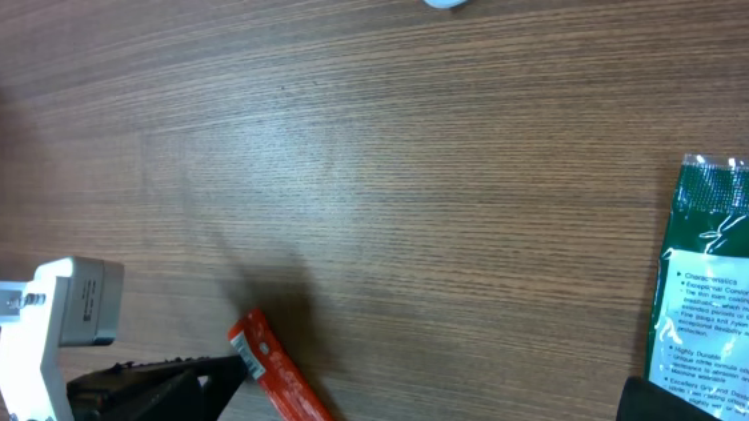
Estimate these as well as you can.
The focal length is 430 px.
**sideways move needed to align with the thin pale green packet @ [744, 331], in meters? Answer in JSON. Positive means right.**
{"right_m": 0.148}

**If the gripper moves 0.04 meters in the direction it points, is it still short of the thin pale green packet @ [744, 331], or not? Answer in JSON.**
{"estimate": true}

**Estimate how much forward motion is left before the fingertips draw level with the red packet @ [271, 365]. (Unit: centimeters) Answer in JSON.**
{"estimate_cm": 14.7}

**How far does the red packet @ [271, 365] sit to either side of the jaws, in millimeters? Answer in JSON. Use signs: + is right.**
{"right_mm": -91}

